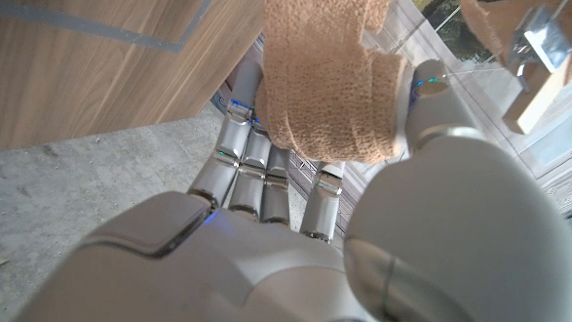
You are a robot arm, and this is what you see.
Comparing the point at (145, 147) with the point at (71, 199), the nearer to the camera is the point at (71, 199).
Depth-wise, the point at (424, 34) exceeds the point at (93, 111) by 130mm.
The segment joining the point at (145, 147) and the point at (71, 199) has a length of 189mm.
